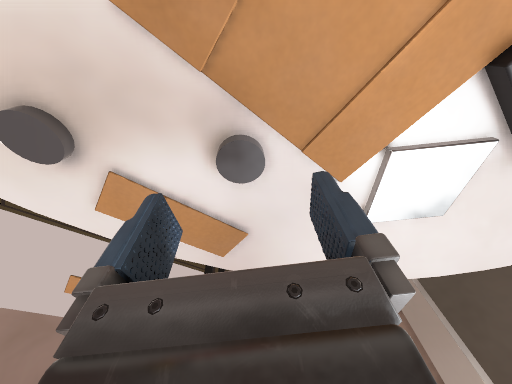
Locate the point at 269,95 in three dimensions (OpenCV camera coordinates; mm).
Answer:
(10, -73, 145)

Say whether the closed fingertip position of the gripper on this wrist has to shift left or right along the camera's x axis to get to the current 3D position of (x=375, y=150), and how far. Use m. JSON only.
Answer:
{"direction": "right", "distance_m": 0.120}

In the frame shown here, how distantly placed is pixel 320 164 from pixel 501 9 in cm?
14.2

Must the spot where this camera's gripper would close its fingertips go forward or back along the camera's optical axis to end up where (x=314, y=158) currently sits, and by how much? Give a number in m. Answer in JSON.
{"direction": "forward", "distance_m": 0.047}

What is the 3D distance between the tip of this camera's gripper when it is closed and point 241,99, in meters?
0.081

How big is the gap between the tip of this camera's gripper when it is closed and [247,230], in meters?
0.121

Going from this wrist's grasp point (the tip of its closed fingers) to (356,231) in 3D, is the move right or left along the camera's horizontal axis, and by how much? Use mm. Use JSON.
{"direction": "right", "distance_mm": 51}

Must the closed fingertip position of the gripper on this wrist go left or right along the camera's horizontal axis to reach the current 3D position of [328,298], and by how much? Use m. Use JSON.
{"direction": "right", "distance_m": 0.031}

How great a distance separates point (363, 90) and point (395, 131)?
2.02 inches

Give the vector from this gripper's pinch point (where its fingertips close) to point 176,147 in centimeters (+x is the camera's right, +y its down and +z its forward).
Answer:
(-6.1, -4.8, 3.9)

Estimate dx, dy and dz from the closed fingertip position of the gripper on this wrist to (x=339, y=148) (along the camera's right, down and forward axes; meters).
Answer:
(0.086, -0.048, 0.042)

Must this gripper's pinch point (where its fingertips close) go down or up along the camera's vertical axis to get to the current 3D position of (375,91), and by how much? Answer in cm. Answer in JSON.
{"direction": "up", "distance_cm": 8.5}

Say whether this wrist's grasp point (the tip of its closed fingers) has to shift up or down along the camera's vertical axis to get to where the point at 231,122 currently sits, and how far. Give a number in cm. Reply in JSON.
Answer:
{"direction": "up", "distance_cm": 6.6}

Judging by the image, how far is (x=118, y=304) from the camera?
2.41 inches

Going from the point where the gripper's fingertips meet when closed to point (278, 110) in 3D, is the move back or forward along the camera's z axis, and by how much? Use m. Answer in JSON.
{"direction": "forward", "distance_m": 0.022}

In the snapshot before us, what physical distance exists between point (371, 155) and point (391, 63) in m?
0.073

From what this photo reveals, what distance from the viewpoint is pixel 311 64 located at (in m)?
0.134

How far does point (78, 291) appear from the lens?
0.072m

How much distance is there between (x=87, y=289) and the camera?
2.85 inches

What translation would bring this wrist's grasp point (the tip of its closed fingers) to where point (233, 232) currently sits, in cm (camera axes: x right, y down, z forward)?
(-1.8, 4.2, 10.6)
